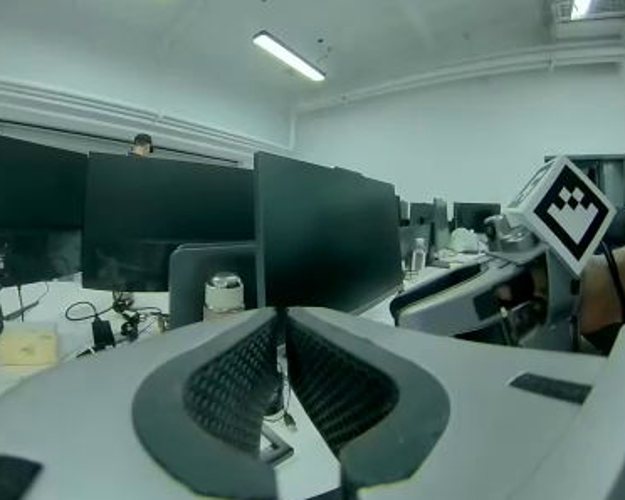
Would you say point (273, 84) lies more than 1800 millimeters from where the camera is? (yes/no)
yes
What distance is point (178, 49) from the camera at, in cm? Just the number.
241.9
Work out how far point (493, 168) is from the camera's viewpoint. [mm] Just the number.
2835
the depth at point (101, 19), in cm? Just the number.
155.8
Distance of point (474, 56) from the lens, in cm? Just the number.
249.7
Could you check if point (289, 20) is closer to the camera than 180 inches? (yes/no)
yes
